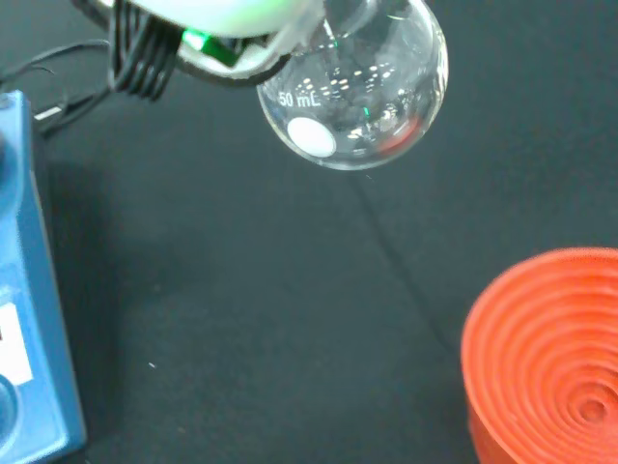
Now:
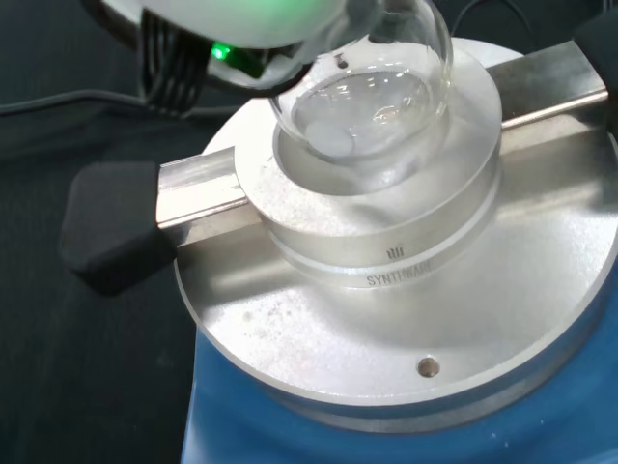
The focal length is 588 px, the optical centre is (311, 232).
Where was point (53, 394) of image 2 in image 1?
out of view
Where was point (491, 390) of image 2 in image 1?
out of view
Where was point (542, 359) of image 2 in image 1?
out of view
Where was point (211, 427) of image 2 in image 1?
out of view
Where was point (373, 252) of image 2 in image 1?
out of view
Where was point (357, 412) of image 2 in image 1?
out of view
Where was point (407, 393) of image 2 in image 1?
out of view
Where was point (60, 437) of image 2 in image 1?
out of view
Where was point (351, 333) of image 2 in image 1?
out of view
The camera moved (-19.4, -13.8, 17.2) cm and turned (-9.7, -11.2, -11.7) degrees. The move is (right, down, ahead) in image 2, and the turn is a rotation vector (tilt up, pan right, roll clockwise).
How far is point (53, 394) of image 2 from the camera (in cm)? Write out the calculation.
Match in image 1: out of view, so can't triangulate
Depth by eye ≈ 28.2 cm
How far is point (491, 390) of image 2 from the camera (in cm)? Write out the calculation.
Match in image 1: out of view, so can't triangulate
Depth by eye ≈ 15.4 cm
